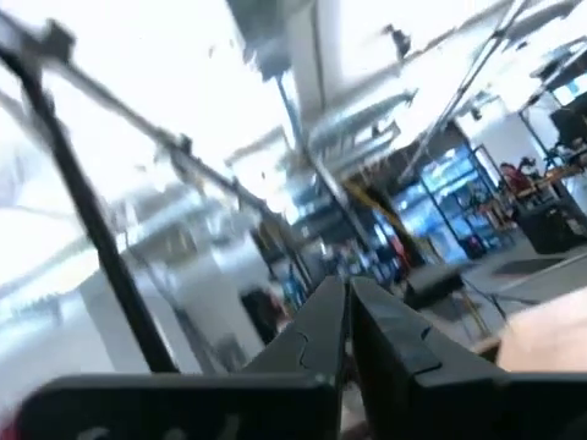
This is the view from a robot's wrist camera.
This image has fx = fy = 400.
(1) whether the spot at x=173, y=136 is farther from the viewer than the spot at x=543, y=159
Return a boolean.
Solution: False
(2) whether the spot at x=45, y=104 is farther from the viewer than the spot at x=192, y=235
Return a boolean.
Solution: False
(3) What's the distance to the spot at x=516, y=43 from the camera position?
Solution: 4.23 metres
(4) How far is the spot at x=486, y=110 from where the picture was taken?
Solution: 4.81 metres
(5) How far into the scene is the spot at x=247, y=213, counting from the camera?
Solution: 4.66 metres
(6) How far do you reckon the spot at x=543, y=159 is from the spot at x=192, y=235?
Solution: 4.30 metres
